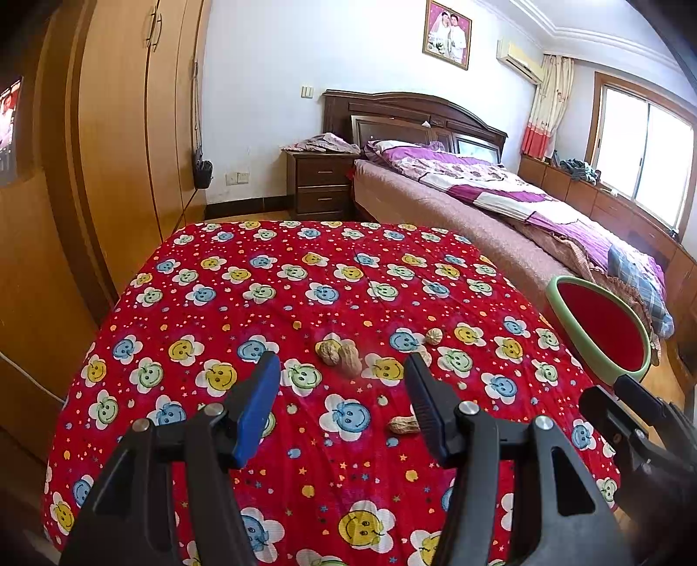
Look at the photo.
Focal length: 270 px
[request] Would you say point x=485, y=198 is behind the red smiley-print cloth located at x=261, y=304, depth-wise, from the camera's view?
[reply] Yes.
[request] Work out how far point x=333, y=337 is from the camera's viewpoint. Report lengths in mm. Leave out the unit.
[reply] 253
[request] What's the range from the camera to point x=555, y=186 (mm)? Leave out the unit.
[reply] 2237
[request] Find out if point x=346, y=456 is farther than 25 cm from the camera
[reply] No.
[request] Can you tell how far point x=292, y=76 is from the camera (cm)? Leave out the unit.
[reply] 144.2
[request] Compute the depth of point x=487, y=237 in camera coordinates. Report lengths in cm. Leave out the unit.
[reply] 84.7
